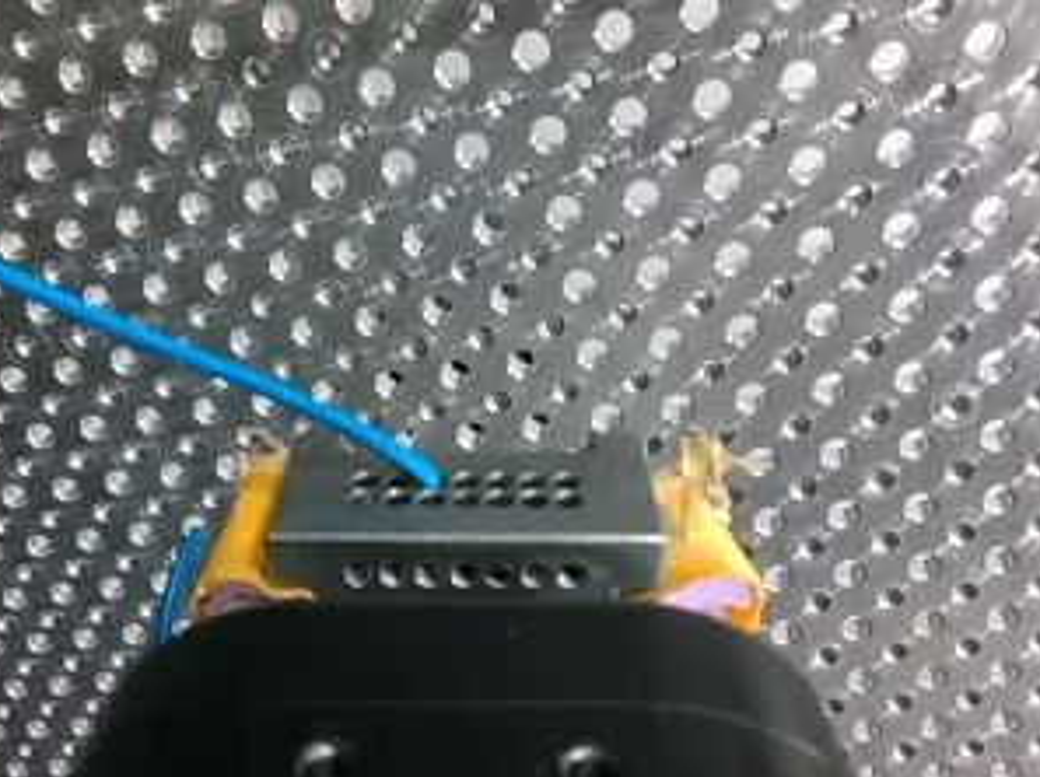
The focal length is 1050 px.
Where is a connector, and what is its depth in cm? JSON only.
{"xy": [453, 561], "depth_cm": 11.7}
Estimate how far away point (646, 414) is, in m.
0.297
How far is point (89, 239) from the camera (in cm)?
30.5
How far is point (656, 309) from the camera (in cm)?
28.1
